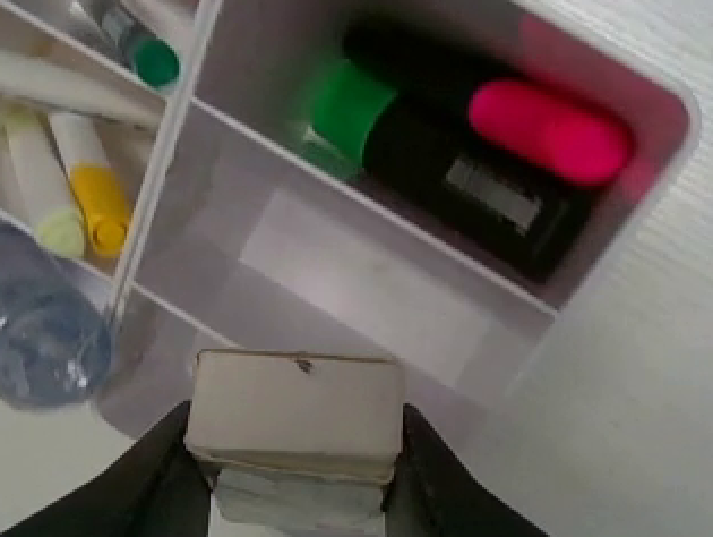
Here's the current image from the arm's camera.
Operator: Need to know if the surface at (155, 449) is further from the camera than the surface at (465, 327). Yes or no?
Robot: No.
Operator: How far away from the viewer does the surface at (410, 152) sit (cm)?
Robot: 25.6
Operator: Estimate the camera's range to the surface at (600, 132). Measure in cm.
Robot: 20.9
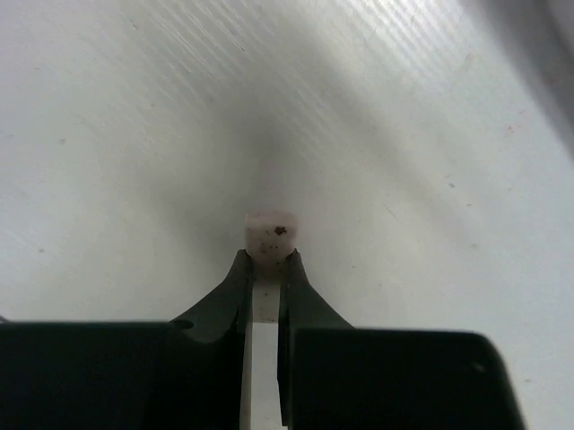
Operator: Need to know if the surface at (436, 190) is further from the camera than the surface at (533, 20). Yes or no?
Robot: Yes.
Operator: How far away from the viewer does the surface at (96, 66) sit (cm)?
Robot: 13.6
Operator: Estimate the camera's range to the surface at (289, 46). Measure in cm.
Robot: 12.9
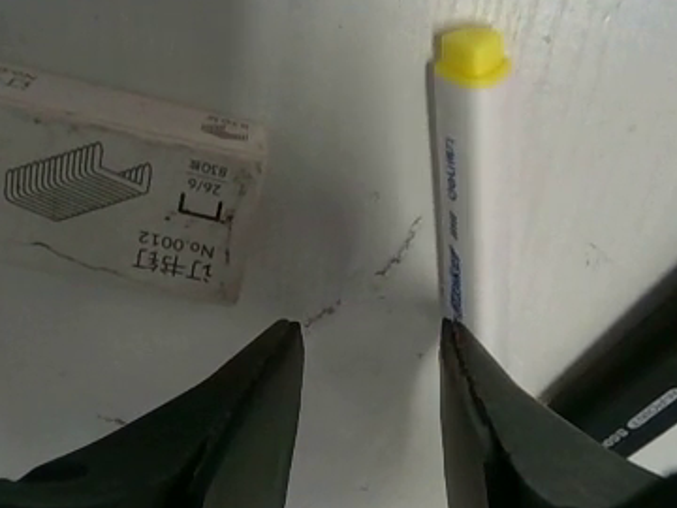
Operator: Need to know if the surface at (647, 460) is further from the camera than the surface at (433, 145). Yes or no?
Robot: Yes.
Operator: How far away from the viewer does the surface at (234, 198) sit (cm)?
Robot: 12.3
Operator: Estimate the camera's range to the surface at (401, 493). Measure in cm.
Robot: 18.6
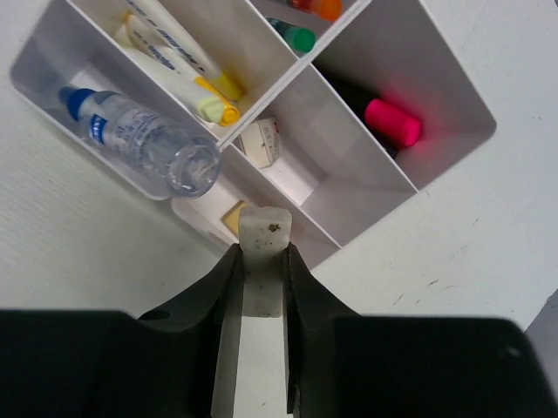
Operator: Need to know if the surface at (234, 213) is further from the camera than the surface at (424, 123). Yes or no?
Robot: Yes.
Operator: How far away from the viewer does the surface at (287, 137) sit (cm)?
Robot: 27.4
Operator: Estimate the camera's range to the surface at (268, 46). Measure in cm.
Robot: 16.2
